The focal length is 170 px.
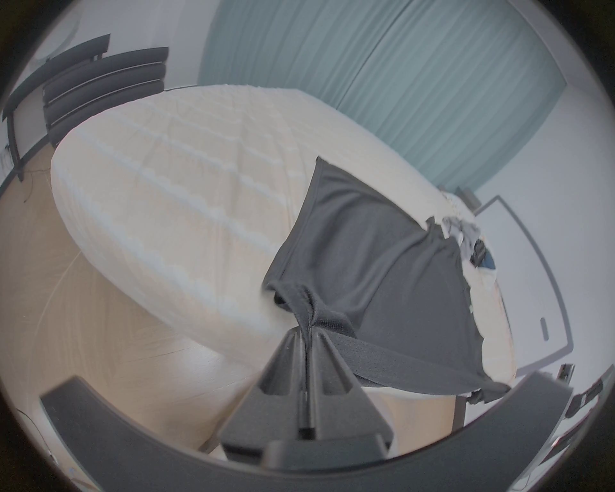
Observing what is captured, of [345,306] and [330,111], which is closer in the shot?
[345,306]

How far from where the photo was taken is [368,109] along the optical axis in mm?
1150

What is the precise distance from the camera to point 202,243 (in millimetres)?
147

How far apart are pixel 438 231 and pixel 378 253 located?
38.7 cm

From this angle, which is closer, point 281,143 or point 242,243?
point 242,243

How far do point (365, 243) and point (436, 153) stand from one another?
5.869 feet

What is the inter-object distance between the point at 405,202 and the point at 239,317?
1.801ft

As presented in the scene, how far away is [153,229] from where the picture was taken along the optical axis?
0.422 ft

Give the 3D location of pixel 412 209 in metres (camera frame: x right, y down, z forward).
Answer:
(0.338, -0.116, 0.472)

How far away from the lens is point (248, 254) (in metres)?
0.16

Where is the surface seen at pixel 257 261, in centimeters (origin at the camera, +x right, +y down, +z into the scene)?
(-5.0, 1.6, 16.5)

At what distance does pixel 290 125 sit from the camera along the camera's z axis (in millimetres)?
401

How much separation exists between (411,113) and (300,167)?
1.58m

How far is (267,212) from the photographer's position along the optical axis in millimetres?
203

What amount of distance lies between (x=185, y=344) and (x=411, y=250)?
2.079 feet

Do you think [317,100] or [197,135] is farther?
[317,100]

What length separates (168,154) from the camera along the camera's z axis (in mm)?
173

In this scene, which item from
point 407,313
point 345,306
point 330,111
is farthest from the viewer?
point 330,111

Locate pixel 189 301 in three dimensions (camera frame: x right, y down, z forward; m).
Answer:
(-0.107, 0.051, 0.129)

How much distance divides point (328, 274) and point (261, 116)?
0.44m

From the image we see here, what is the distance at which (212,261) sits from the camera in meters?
0.14

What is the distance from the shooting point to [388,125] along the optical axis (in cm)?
119.9

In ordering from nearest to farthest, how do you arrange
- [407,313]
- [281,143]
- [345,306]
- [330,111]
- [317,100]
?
[345,306] < [407,313] < [281,143] < [330,111] < [317,100]
